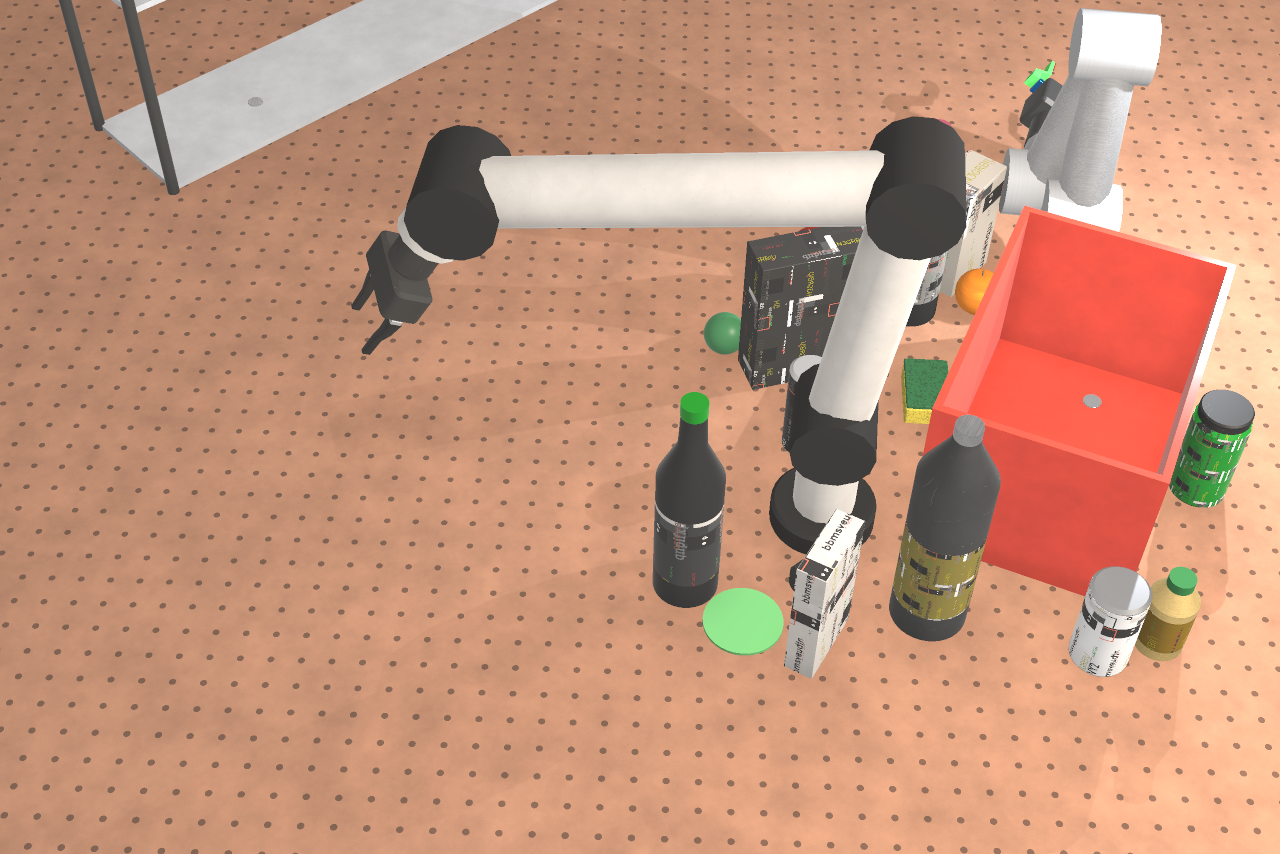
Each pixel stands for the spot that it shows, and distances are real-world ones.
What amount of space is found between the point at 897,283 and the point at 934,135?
6.03 inches

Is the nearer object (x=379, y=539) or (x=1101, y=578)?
(x=1101, y=578)

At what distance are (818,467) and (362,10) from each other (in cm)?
128.4

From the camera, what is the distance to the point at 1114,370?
7.147ft

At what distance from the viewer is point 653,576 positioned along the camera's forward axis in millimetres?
1927

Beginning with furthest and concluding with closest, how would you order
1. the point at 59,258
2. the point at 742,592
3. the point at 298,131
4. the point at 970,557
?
1. the point at 298,131
2. the point at 59,258
3. the point at 742,592
4. the point at 970,557

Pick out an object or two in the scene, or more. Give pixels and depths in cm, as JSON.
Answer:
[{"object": "jar", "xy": [1212, 448], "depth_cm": 195.1}, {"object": "bottle", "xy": [945, 534], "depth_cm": 175.5}]

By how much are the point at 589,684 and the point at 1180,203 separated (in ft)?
3.88

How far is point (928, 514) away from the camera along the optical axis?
5.737ft

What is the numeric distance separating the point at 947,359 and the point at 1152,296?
0.27 m

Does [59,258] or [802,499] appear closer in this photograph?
[802,499]

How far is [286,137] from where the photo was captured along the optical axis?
2.50m

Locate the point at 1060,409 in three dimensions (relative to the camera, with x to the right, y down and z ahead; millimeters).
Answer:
(535, -22, 2136)

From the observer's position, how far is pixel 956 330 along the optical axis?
2.24m

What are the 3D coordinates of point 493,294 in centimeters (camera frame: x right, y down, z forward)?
(-19.8, -17.9, 227.3)

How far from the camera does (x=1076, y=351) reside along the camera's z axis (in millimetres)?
2183

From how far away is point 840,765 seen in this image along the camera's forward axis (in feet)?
5.84

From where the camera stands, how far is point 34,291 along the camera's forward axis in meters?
2.27
